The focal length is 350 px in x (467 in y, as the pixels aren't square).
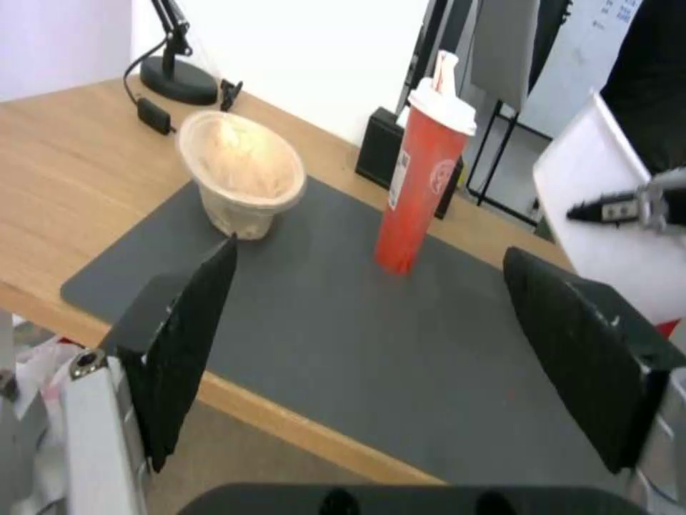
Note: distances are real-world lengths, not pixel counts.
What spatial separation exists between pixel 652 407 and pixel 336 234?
0.431 meters

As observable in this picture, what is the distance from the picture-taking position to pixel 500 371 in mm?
412

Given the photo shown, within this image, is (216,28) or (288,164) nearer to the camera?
(288,164)

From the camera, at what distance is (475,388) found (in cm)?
37.2

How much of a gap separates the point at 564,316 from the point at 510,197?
3.426 meters

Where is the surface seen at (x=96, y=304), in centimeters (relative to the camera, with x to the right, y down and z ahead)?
(-19.8, 2.8, 27.9)

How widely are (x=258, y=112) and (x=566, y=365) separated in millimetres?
778

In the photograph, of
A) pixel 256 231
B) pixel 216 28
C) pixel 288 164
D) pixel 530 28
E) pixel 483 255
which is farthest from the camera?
pixel 530 28

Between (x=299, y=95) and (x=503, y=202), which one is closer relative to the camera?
(x=299, y=95)

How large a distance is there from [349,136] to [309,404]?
2.195ft

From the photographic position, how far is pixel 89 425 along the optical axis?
0.216 ft

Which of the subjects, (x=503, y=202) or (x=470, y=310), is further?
(x=503, y=202)

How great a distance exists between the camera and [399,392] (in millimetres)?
329

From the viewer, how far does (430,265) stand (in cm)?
54.0

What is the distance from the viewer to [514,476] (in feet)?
1.009

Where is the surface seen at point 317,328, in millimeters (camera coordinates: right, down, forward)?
(-24, 53, 351)

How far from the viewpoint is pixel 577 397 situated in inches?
3.76

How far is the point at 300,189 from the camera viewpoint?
39.3 centimetres

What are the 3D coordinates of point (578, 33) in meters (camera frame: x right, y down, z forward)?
(1.786, -1.271, 2.613)

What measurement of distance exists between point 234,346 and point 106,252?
0.142 m

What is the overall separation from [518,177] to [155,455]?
346.7cm

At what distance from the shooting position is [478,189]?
3.019m

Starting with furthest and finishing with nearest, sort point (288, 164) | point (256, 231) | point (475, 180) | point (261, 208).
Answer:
point (475, 180)
point (288, 164)
point (256, 231)
point (261, 208)
